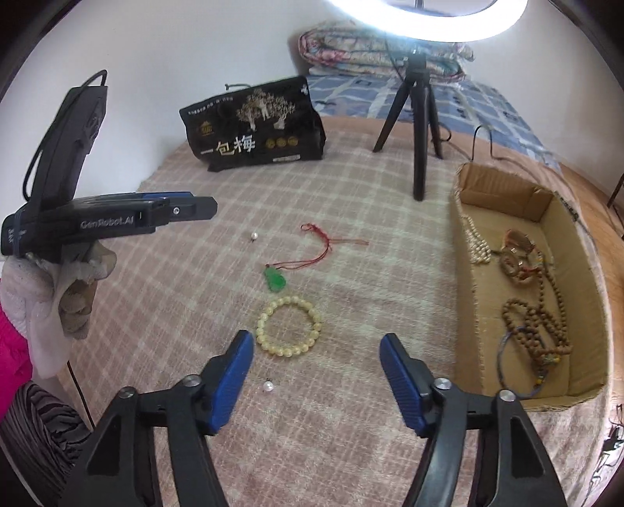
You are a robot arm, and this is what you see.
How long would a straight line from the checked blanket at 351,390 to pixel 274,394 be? About 6.5 cm.
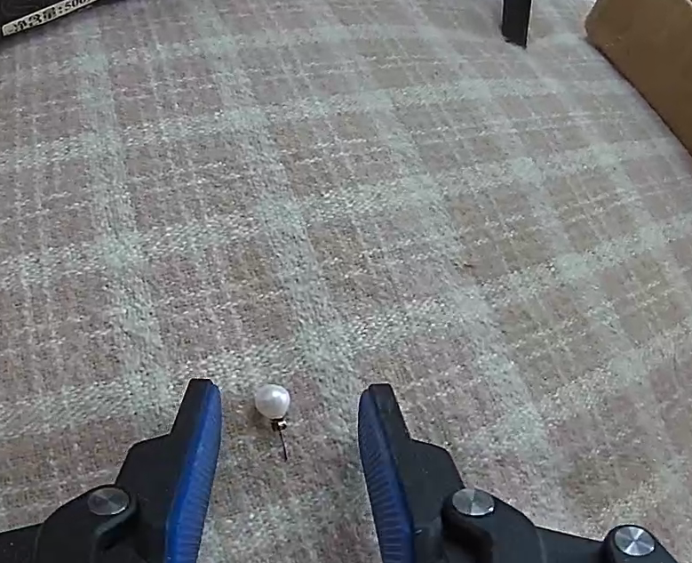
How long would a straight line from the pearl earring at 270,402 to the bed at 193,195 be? About 6.5 cm.
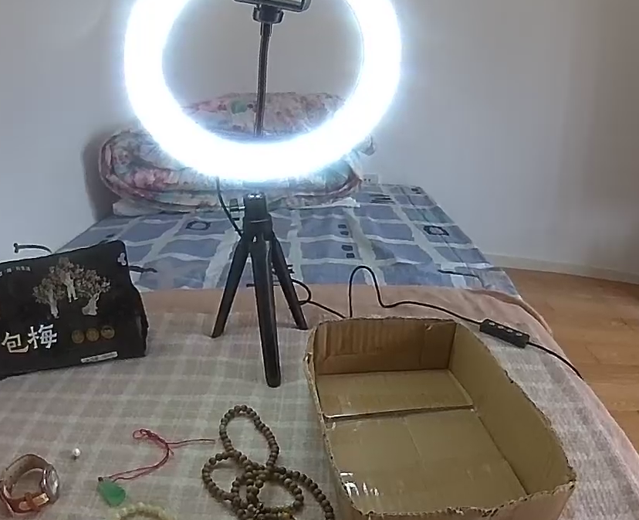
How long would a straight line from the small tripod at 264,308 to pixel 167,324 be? About 18.4 cm.
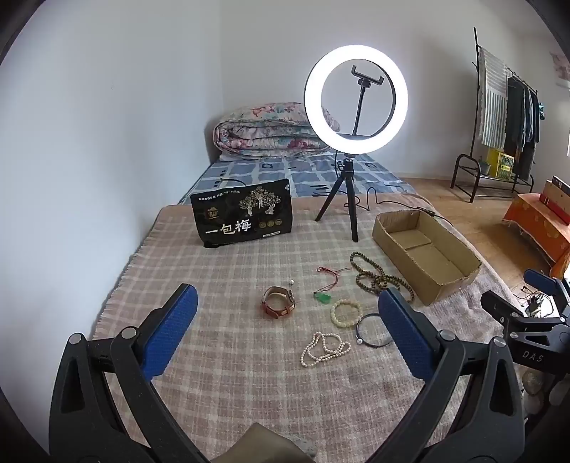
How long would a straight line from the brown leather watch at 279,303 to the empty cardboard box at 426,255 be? About 37.1 cm.
